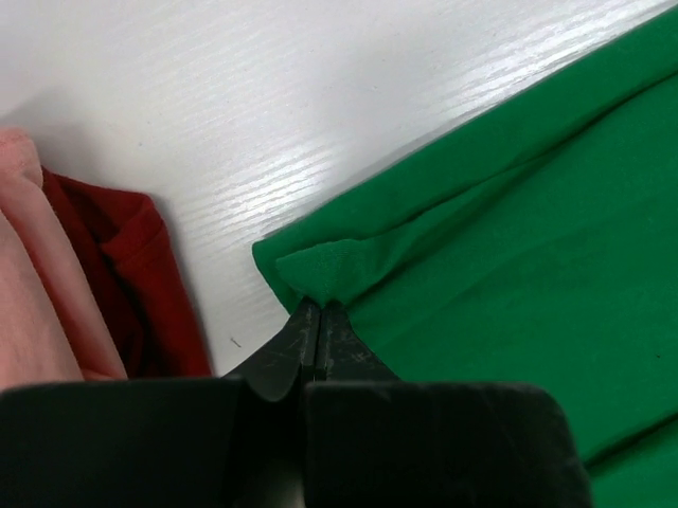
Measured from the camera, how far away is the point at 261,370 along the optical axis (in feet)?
0.27

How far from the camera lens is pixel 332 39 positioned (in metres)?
0.15

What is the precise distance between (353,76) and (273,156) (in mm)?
43

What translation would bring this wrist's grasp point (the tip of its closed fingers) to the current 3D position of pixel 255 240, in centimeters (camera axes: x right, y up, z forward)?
(-3.0, 2.4, 2.3)

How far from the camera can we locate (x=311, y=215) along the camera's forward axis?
0.548 ft

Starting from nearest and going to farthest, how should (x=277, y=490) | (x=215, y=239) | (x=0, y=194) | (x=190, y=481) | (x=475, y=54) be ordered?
(x=190, y=481) → (x=277, y=490) → (x=0, y=194) → (x=475, y=54) → (x=215, y=239)

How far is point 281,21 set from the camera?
15.0 centimetres

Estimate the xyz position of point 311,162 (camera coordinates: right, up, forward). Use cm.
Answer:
(-1.2, 3.8, 16.3)

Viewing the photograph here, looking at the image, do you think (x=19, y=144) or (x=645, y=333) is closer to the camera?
(x=19, y=144)

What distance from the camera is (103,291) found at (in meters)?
0.16

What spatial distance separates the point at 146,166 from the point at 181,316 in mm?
63

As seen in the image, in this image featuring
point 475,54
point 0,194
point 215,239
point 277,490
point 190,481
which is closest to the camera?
point 190,481

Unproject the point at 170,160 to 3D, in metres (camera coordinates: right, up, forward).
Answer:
(-0.069, 0.040, 0.166)

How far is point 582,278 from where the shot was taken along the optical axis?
0.18m

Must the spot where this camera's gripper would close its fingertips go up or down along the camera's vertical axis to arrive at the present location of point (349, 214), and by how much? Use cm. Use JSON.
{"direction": "up", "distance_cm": 3.4}

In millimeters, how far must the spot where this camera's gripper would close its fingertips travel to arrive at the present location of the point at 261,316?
45

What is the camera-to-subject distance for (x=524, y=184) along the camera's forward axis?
165mm

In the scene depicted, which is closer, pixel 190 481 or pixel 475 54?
pixel 190 481

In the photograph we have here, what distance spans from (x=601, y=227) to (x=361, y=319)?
0.349 feet

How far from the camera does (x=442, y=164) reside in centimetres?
16.1

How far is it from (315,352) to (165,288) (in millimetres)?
99

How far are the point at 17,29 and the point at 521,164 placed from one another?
0.658 feet

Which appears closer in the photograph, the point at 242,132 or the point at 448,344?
the point at 242,132

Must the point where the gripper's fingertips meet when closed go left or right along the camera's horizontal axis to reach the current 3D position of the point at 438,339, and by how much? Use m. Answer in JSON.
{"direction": "right", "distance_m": 0.049}

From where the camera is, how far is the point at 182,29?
153mm

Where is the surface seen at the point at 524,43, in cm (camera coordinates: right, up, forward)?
(6.6, 7.8, 14.8)

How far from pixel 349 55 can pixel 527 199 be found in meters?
0.09
